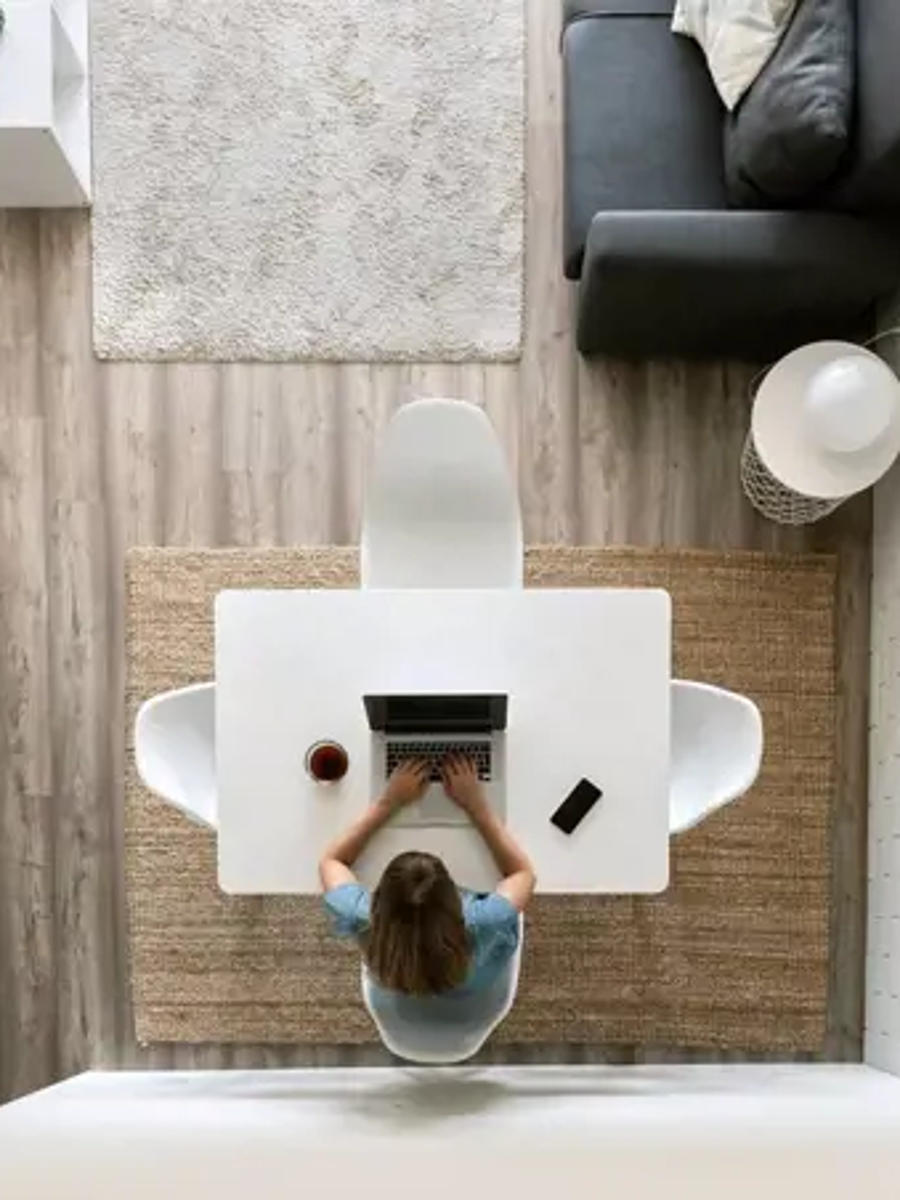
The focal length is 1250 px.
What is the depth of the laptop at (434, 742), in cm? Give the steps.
Edge pixels: (371, 759), (504, 759)
Physical size across the view: about 21.6 cm
Apparent size = 504 - 371 = 133 px
Distance from the camera = focal length * physical size / apparent size = 1250 * 21.6 / 133 = 203.0 cm
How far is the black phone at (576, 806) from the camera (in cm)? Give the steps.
Edge pixels: (594, 784), (558, 829)
Physical size across the view: about 9.5 cm
Apparent size = sqrt((594 - 558)^2 + (829 - 784)^2) = 58 px
Distance from the camera = focal length * physical size / apparent size = 1250 * 9.5 / 58 = 204.7 cm
